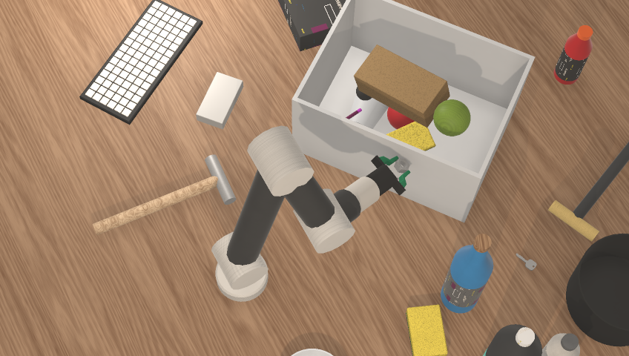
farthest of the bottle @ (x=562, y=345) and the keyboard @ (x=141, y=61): keyboard
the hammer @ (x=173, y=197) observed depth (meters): 2.18
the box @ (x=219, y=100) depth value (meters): 2.28
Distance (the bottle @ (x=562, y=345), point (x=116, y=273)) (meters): 0.89
